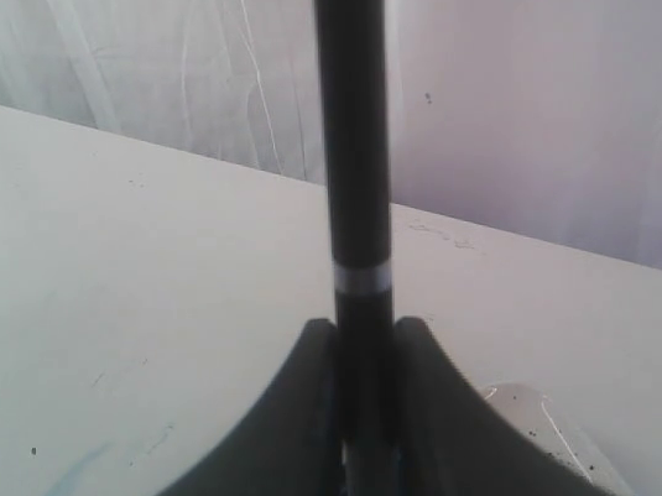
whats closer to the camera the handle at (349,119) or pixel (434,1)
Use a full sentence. Comparing how far the handle at (349,119) and pixel (434,1) are from the camera, the nearer is the handle at (349,119).
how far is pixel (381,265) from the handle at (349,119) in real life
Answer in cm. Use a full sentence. Going straight from the handle at (349,119) to pixel (381,265) covers 2.3 centimetres.
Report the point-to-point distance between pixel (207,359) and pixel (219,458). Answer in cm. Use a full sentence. Measured point to point, pixel (207,359) and pixel (219,458) are 46.1 centimetres apart.
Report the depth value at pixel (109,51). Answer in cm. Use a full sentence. The photo places pixel (109,51) at a depth of 90.5 centimetres.
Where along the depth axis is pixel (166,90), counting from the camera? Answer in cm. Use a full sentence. The camera is separated from pixel (166,90) by 88.8 centimetres.
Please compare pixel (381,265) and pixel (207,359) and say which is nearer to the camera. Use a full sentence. Comparing pixel (381,265) and pixel (207,359), the smaller distance from the camera belongs to pixel (381,265).
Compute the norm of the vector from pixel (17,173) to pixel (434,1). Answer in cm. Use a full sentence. Taking depth into account, pixel (17,173) and pixel (434,1) are 57.1 centimetres apart.
